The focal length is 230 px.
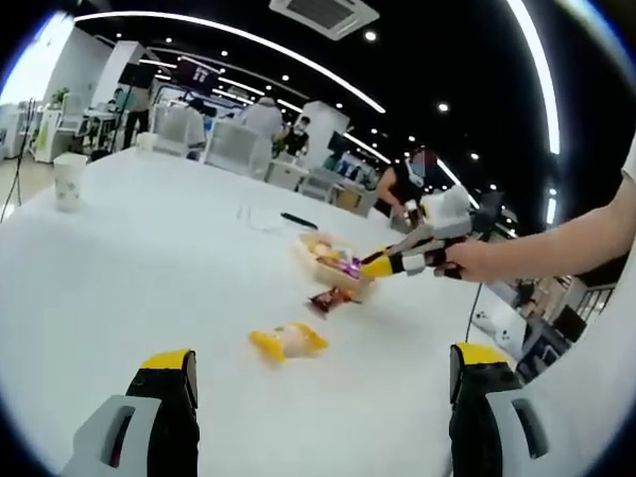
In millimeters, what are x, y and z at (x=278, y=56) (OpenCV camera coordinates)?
(-820, -3793, 3520)

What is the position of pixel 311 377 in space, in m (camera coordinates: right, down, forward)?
(-0.007, 0.143, 0.201)

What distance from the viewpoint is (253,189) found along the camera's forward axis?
2.738 ft

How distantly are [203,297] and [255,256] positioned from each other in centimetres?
15.6

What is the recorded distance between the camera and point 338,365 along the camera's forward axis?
231 mm

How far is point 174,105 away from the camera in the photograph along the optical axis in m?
1.423

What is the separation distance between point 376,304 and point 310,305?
15.6cm

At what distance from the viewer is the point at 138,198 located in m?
0.360

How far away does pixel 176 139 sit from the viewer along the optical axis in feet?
5.164

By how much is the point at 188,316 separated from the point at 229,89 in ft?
21.825

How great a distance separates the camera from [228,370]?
0.551 ft

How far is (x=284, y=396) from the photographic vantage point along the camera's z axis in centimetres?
16.7

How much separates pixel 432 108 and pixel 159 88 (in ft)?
18.383

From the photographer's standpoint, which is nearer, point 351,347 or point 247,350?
point 247,350

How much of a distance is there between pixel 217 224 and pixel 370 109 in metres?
5.617

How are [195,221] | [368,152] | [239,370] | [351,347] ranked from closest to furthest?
[239,370] < [351,347] < [195,221] < [368,152]

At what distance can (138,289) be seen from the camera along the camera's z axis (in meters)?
0.188

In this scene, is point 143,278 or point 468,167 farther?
point 468,167

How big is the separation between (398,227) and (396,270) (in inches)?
54.06

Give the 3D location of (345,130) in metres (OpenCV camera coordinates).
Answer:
(0.725, -2.875, 5.470)

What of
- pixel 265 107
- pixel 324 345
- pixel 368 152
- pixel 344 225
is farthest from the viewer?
pixel 368 152

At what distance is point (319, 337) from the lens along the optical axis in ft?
0.792

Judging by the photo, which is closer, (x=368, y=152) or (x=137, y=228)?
(x=137, y=228)
